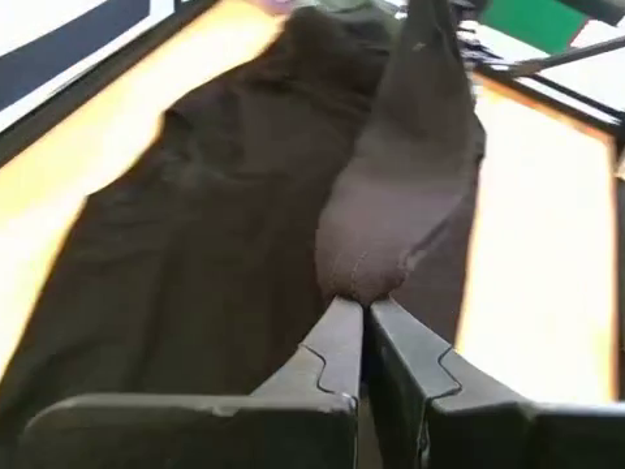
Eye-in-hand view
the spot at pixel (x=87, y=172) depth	47 centimeters
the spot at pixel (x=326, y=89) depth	63 centimeters
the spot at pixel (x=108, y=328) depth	38 centimeters
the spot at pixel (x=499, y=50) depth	81 centimeters
